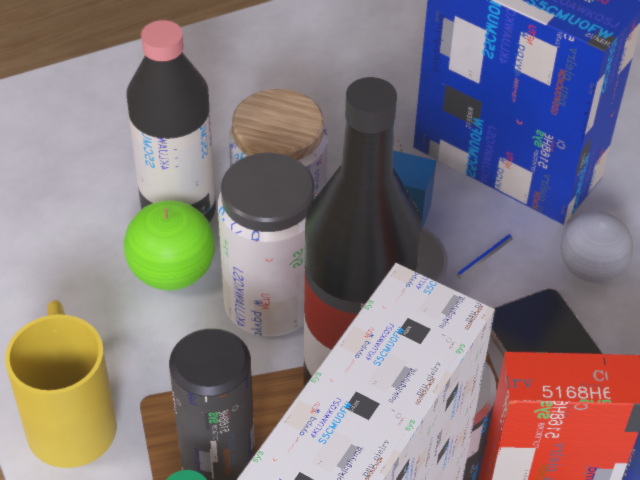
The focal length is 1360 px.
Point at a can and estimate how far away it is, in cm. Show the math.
Position in the image: (213, 403)
Endpoints: (174, 405), (252, 402)
Size in the image = √((252 − 174)² + (405 − 402)²) = 78 px
Physical size ≈ 5.1 cm
Distance from the camera = focal length × physical size ÷ size in the image = 1360 × 5.1 ÷ 78 = 88.9 cm
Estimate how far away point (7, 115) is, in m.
1.205
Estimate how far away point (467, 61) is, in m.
1.076
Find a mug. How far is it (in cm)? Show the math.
Position in the image: (68, 412)
Endpoints: (43, 317), (84, 464)
Size in the image = √((84 − 43)² + (464 − 317)²) = 153 px
Physical size ≈ 11.4 cm
Distance from the camera = focal length × physical size ÷ size in the image = 1360 × 11.4 ÷ 153 = 101.3 cm
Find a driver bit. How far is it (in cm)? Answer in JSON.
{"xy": [484, 256], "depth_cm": 110.2}
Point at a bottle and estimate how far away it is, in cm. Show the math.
Position in the image: (356, 223)
Endpoints: (305, 231), (420, 233)
Size in the image = √((420 − 305)² + (233 − 231)²) = 115 px
Physical size ≈ 7.4 cm
Distance from the camera = focal length × physical size ÷ size in the image = 1360 × 7.4 ÷ 115 = 87.5 cm
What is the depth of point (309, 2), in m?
1.310
